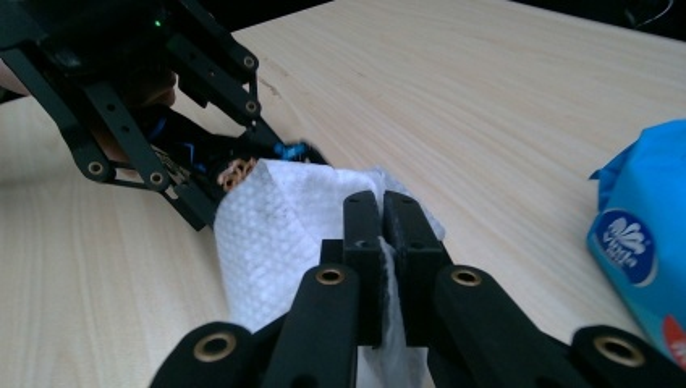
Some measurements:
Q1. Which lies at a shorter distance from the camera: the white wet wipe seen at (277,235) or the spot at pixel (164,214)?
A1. The white wet wipe seen at (277,235)

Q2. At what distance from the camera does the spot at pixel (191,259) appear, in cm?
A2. Approximately 20.6 cm

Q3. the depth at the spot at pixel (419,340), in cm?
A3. Approximately 7.7 cm

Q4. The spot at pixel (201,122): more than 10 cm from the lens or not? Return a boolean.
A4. True

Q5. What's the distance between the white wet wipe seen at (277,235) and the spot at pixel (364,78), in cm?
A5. Approximately 26.5 cm

